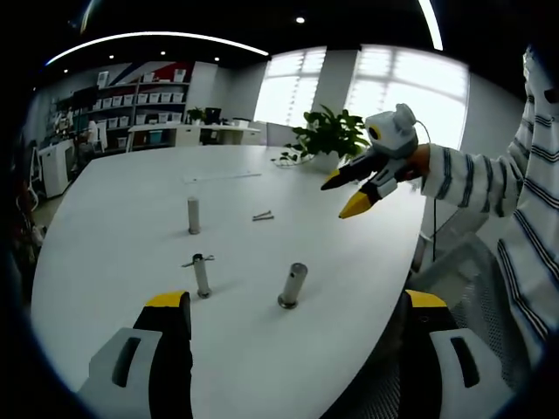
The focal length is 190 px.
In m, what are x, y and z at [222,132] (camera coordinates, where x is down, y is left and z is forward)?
(-1.680, 1.441, 3.370)

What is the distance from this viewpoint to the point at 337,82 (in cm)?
232.3

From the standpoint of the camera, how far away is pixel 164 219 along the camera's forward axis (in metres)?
0.308

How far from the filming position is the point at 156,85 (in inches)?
108.54

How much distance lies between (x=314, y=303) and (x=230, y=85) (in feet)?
19.618

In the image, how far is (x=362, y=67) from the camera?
6.648ft

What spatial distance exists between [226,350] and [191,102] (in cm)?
535.1

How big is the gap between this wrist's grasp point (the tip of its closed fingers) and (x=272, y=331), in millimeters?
105

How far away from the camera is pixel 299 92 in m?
2.982

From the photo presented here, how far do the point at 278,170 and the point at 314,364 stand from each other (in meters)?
0.717

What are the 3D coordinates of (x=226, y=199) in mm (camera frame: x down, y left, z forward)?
(-36, 164, 444)

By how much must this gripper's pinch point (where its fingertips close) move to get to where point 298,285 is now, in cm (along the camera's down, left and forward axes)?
(2.1, -0.3, 8.3)

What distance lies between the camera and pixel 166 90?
3.019m

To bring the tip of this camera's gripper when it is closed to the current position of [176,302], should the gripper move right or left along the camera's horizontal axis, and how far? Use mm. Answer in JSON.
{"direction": "left", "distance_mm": 67}

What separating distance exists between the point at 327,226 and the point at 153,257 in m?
0.366

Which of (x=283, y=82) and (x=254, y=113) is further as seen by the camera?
(x=254, y=113)

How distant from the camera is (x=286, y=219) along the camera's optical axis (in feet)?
1.380

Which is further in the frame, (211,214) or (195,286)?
(211,214)

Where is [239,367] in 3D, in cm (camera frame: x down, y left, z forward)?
(15.4, 5.3, 13.3)

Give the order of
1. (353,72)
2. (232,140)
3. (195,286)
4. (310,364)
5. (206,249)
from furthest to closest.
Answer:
(232,140)
(353,72)
(206,249)
(195,286)
(310,364)

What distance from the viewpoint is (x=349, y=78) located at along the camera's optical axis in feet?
7.105

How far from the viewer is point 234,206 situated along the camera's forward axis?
1.376ft

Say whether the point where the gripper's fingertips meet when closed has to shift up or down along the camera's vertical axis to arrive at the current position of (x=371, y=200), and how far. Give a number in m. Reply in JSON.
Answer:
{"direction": "up", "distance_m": 0.078}

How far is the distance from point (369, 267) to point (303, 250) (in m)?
0.132

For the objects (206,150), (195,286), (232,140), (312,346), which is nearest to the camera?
(312,346)

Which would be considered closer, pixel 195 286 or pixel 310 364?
pixel 310 364

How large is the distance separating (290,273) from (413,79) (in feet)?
9.321
